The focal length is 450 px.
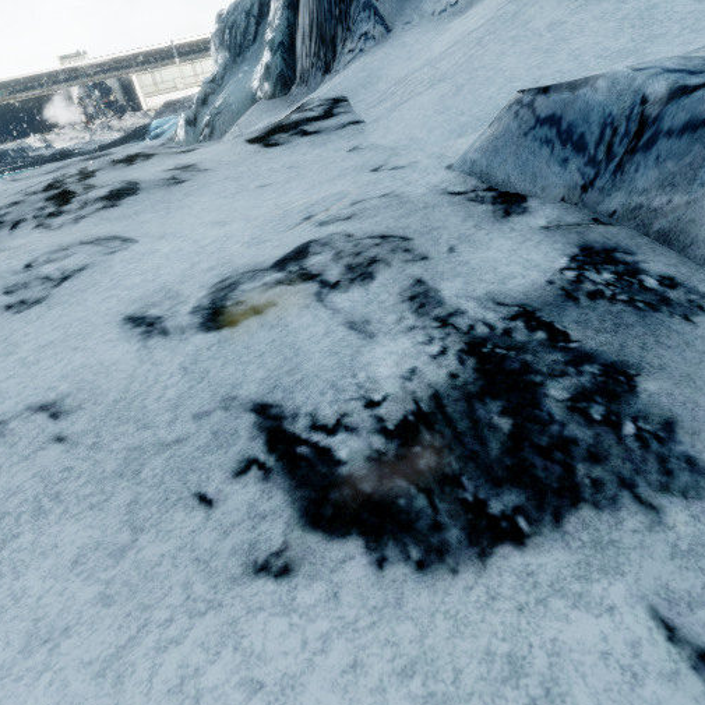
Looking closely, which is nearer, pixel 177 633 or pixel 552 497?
pixel 177 633

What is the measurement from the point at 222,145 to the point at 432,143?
4107 millimetres

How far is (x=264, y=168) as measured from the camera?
5.37 meters

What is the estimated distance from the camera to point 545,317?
178 centimetres

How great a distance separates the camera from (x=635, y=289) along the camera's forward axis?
6.45ft

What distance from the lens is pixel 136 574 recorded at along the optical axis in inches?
42.4

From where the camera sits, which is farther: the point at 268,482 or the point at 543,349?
the point at 543,349

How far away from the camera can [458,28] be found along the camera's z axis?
7.06 m

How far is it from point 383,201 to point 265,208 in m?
1.22

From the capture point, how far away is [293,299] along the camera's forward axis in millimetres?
2030

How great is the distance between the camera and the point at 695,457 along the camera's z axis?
50.4 inches

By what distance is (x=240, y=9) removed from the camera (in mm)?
13385

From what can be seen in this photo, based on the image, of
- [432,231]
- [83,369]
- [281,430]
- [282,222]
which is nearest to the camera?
[281,430]

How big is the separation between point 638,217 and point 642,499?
1.85 metres

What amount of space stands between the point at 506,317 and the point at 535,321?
0.34 feet

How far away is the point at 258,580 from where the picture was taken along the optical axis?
1004 millimetres

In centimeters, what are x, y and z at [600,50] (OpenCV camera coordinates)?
(208, -253, 411)

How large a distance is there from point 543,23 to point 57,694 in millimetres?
6717

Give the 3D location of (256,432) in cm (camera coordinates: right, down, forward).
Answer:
(-31, 26, 140)

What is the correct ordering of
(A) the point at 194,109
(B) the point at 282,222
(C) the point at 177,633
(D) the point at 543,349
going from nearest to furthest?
(C) the point at 177,633, (D) the point at 543,349, (B) the point at 282,222, (A) the point at 194,109

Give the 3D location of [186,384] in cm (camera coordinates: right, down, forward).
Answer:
(-65, 13, 168)

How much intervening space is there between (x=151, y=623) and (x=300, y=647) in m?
0.37

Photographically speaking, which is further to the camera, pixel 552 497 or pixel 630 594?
pixel 552 497
